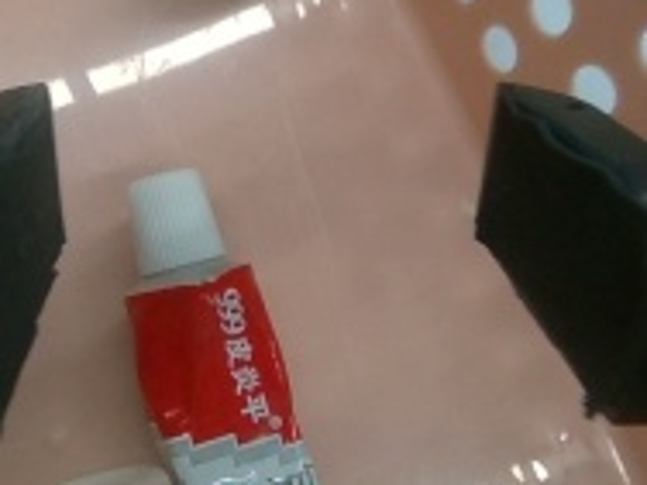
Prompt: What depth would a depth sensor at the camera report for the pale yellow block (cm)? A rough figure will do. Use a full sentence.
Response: I don't see a pale yellow block.

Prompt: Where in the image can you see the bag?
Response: I can't see the bag here.

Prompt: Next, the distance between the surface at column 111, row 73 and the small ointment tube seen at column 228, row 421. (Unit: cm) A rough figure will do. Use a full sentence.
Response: The estimated distance from the small ointment tube seen at column 228, row 421 to the surface at column 111, row 73 is 7cm.

